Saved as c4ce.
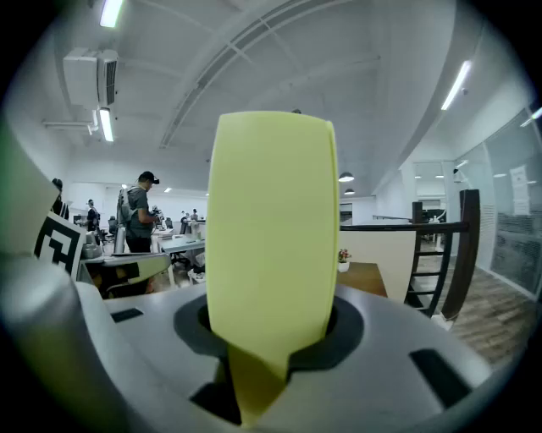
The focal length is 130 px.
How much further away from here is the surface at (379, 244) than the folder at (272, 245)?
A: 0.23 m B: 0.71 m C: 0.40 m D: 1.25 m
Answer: B
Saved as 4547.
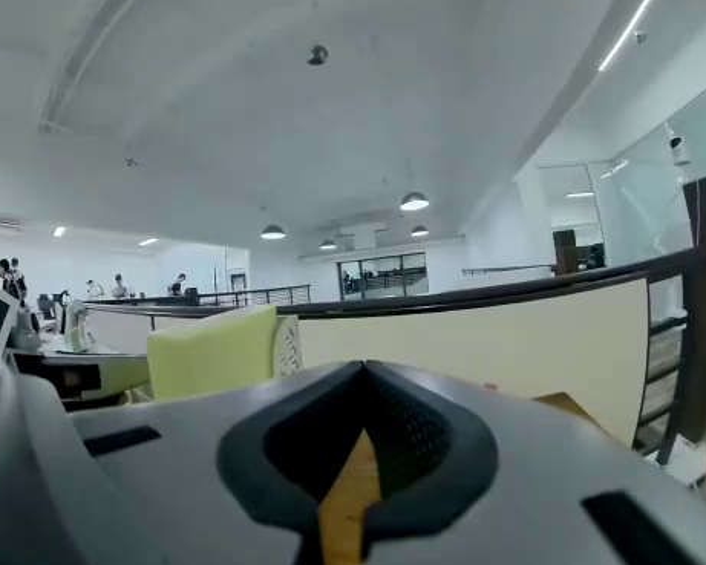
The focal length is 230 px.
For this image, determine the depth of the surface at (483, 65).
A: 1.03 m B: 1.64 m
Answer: B
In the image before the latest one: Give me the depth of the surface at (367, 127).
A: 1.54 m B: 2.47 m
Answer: B
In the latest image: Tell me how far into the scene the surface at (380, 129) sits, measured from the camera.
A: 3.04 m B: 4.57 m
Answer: A
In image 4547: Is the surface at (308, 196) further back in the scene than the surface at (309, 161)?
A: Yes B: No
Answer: A
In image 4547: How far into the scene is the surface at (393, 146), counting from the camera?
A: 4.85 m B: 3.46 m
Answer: B
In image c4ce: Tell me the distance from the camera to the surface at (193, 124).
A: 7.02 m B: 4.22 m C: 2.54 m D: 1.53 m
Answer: C
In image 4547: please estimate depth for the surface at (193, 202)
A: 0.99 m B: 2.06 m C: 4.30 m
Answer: C
